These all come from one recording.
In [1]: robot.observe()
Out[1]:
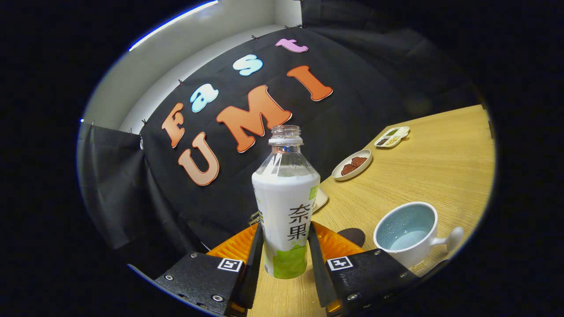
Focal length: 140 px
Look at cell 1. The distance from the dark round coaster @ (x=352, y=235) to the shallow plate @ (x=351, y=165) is 37.3 cm.
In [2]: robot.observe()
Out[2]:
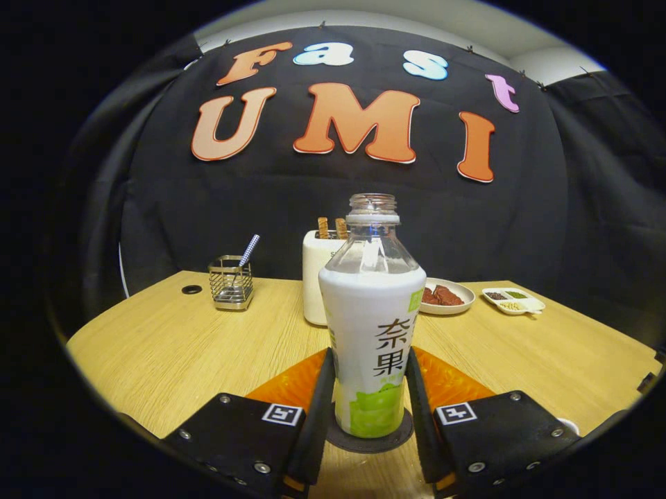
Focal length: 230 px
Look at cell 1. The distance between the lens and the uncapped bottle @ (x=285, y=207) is 9.9 cm.
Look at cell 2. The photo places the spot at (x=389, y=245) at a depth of 10.6 cm.
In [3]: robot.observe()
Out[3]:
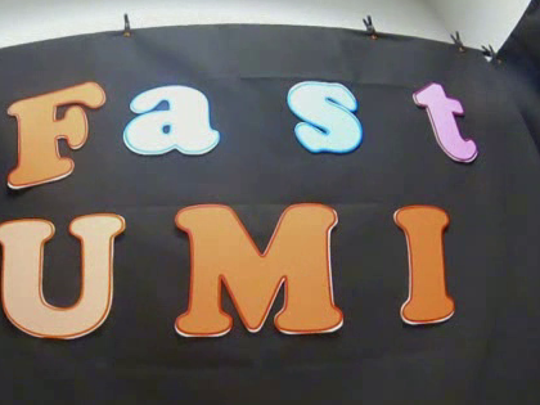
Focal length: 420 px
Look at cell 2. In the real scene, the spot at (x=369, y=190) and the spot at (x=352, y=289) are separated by 54.0 cm, point to point.
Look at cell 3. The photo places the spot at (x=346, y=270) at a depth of 89.2 cm.
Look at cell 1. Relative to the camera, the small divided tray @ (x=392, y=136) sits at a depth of 48.0 cm.
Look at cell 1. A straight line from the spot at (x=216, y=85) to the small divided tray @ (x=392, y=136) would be 106.5 cm long.
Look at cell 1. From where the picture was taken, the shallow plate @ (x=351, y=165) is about 52.0 cm away.
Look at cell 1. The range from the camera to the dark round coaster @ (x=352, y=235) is 20.1 cm.
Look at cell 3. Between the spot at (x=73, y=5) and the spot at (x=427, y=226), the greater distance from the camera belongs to the spot at (x=73, y=5).
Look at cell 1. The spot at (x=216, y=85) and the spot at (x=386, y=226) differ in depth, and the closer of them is the spot at (x=386, y=226).
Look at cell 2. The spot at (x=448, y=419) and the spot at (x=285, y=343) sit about 30.0 cm from each other.
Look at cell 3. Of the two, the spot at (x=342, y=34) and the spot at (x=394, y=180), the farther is the spot at (x=342, y=34).
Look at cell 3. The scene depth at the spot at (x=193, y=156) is 96.6 cm.
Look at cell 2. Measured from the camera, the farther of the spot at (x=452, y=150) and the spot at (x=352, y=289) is the spot at (x=452, y=150).
